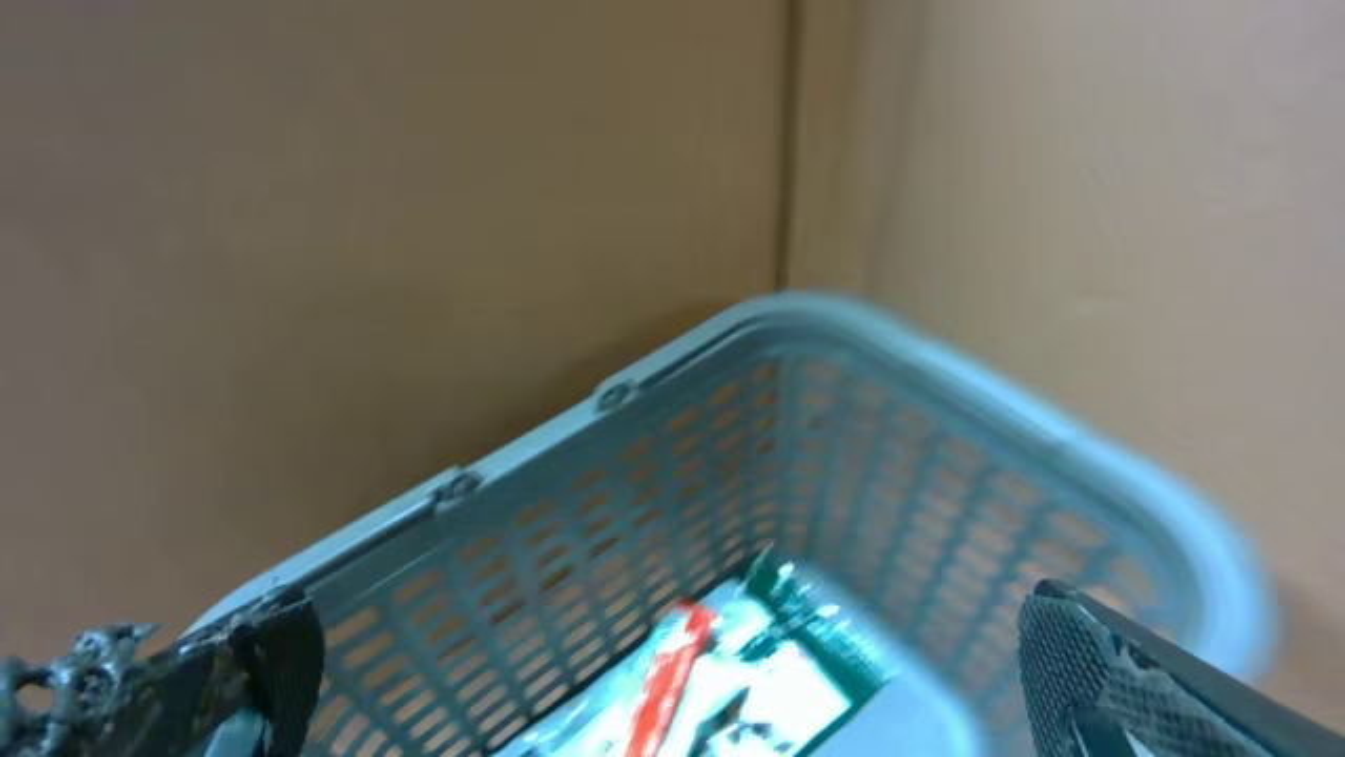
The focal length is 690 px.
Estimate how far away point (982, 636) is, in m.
0.443
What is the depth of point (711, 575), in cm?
54.2
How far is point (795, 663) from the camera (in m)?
0.507
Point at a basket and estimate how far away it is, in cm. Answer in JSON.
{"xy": [805, 432], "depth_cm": 48.9}
